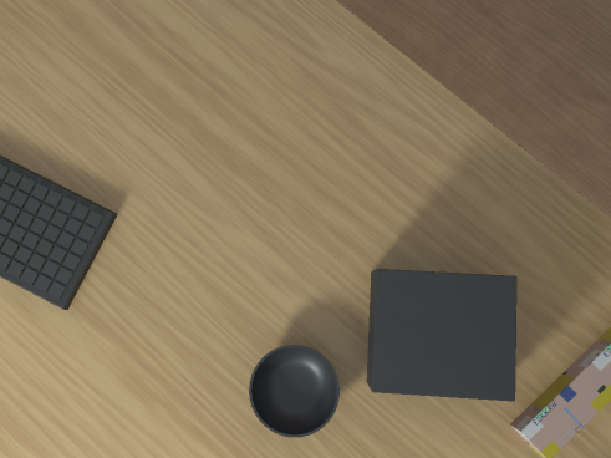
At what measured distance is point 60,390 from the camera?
0.683 meters

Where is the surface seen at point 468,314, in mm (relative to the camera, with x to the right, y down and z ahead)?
(170, 89, 610)

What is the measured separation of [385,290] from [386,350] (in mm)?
62

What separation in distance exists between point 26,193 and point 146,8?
27.7 centimetres

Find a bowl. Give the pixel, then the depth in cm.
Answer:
(294,391), 67.3 cm

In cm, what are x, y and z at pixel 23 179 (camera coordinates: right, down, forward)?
(-34.3, -6.0, 69.6)

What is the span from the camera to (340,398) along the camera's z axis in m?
0.675

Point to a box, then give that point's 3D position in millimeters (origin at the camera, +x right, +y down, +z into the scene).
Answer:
[589, 385], at (307, 169, 635)

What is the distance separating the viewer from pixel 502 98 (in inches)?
59.82

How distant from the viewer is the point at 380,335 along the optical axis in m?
0.609

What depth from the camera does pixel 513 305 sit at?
2.001 ft

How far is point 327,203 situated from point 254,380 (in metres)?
0.224

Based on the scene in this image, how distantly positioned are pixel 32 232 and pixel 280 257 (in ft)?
0.985

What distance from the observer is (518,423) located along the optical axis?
651mm

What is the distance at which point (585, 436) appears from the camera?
0.664 metres

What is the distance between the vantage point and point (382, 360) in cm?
60.6
